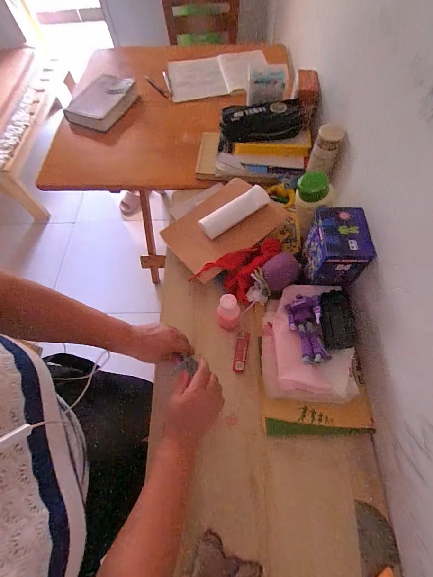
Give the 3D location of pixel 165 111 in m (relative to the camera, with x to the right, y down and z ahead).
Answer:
(-0.186, -0.647, 0.988)

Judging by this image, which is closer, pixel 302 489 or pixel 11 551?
pixel 11 551

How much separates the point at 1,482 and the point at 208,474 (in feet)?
1.142

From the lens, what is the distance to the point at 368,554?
417 millimetres

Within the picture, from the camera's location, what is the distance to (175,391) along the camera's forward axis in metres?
0.441

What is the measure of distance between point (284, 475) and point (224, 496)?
4.33 inches

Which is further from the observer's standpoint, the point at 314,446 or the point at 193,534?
the point at 314,446

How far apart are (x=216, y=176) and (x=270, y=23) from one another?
0.919 metres

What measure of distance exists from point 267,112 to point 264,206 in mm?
319

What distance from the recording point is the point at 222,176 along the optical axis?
29.35 inches

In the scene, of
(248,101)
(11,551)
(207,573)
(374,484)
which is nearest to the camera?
(11,551)

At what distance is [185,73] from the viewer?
0.979 m

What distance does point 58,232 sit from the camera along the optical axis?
1.657 metres

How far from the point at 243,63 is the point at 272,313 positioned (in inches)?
37.96

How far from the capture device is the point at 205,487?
0.460 metres

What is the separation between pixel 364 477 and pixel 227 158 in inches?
30.55

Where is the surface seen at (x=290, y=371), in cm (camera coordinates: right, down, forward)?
(13.2, 14.8, 48.2)

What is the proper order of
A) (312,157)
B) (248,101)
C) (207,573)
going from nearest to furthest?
(207,573), (312,157), (248,101)

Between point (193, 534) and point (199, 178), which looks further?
point (199, 178)

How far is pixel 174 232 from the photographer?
0.619 metres

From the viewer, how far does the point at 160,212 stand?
159.1 cm

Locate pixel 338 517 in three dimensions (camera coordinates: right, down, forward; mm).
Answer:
(202, 376, 445)

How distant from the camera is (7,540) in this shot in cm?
18.7
